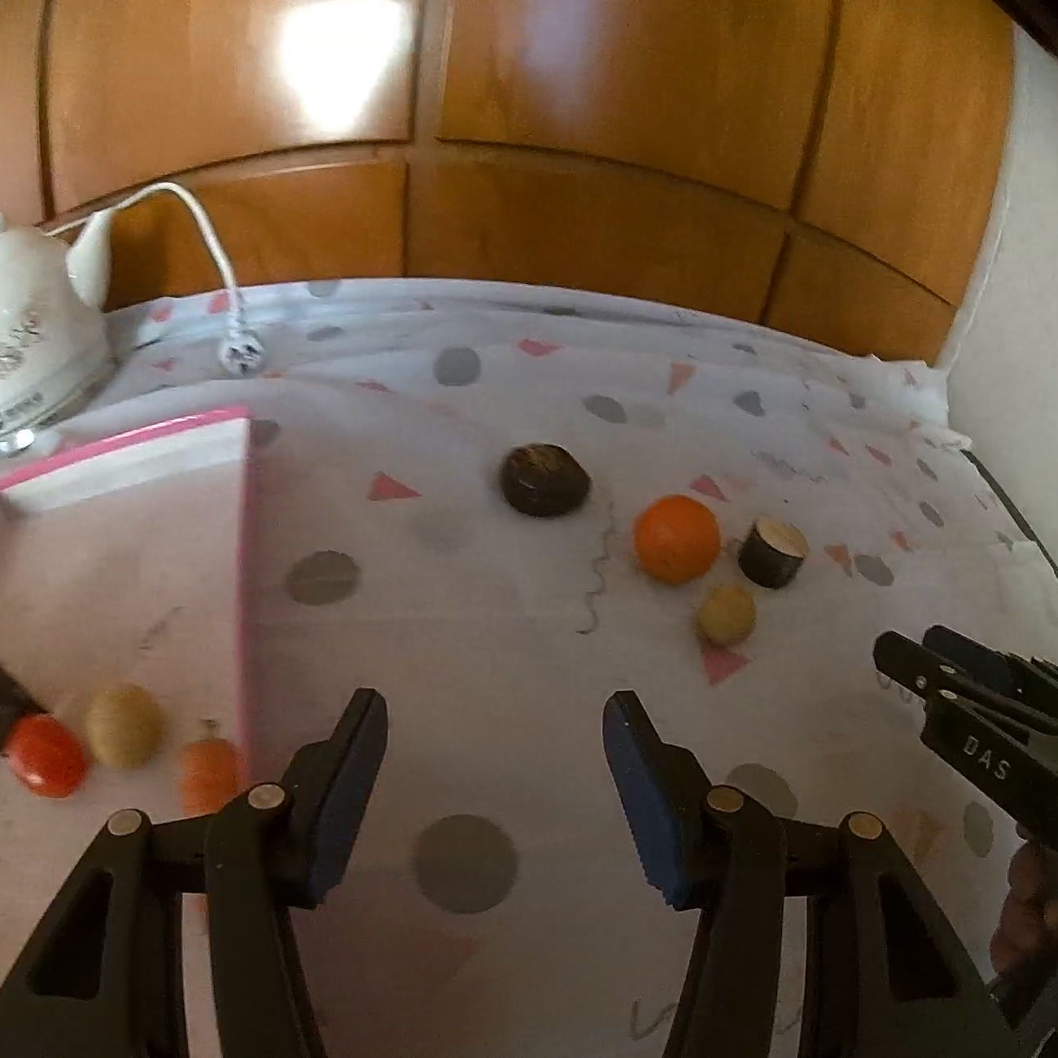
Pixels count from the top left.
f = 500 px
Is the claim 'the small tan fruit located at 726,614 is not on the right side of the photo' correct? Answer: No
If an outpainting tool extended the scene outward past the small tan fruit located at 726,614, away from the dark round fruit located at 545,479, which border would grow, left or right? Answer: Right
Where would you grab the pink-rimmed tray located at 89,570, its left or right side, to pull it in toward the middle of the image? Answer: Right
